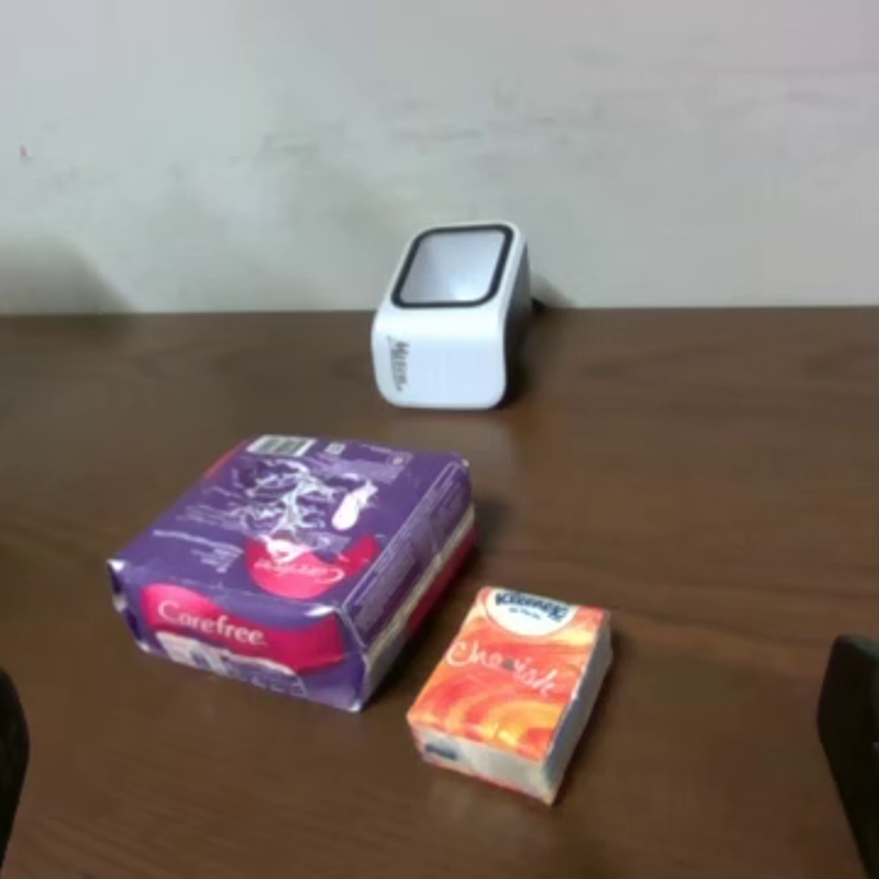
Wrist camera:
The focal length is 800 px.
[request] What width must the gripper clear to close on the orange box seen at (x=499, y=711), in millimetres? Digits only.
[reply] 54
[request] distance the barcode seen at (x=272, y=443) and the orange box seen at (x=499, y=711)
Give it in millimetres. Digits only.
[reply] 185
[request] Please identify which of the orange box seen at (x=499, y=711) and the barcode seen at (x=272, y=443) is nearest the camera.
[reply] orange box
